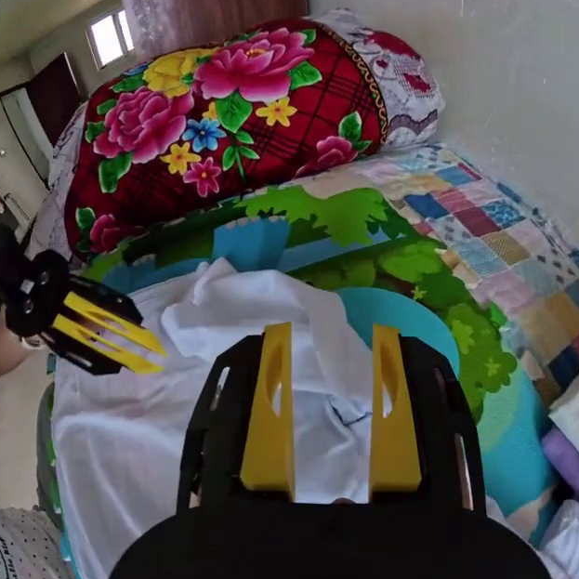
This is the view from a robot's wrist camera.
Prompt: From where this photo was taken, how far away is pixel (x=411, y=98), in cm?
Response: 38.6 cm

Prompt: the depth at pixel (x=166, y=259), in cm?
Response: 36.6 cm

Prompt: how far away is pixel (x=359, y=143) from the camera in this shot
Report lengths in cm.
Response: 41.2 cm

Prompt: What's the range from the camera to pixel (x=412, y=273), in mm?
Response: 281 mm

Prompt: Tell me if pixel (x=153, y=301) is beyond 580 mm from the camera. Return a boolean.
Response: false

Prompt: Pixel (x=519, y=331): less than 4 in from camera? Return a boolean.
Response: false

